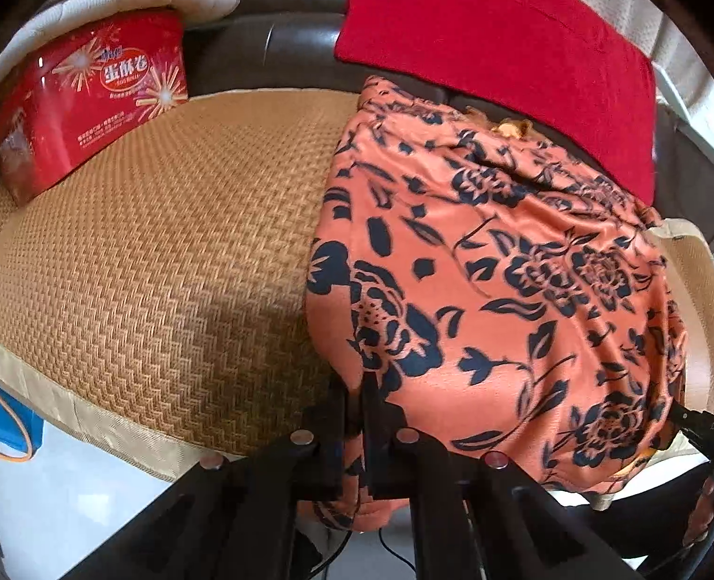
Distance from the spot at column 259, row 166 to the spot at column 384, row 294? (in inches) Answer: 5.4 in
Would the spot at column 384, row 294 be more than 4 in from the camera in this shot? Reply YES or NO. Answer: YES
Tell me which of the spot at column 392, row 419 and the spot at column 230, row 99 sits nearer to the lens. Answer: The spot at column 392, row 419
